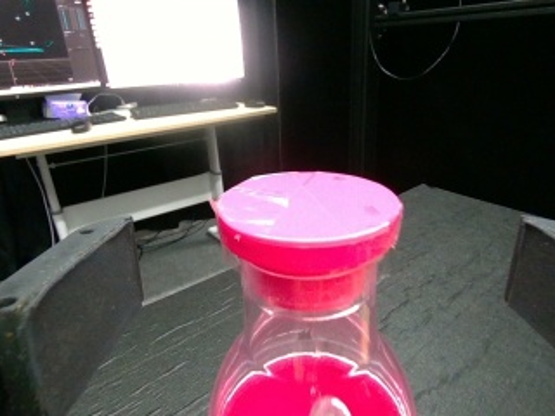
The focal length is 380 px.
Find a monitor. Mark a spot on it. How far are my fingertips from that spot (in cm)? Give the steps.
Where the fingertips would meet: at (316, 233), depth ~ 11.4 cm
Monitor: at (169, 40), depth ~ 159.7 cm
Forward = object depth - fingertip depth = 159.7 - 11.4 = 148.3 cm
Right of the fingertips ~ -50.3 cm
Down from the fingertips ~ -72.3 cm
Total distance = sqrt(forward**2 + right**2 + down**2) = sqrt(148.3**2 + (-50.3)**2 + (-72.3)**2) = 172.5 cm
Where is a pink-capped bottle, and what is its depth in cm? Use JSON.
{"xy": [307, 222], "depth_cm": 7.7}
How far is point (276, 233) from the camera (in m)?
0.074
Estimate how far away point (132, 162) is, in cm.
180.0
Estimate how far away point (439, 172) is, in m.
1.293
